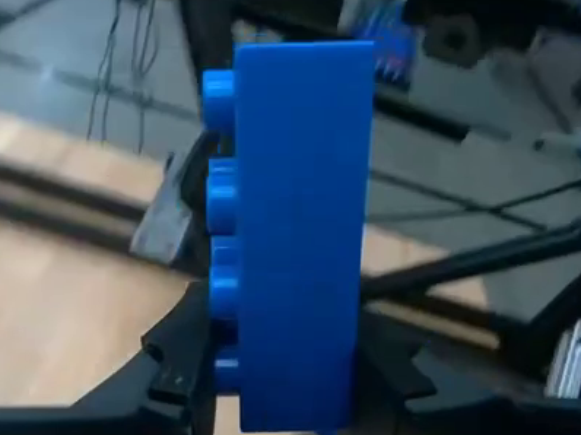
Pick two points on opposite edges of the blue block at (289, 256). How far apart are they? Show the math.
Physical size ≈ 6.5 cm
Opposite edges: (289, 44), (289, 429)
Size in pixels = 429 - 44 = 385 px
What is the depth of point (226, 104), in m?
0.078
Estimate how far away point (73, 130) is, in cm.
205.1
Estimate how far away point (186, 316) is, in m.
0.088
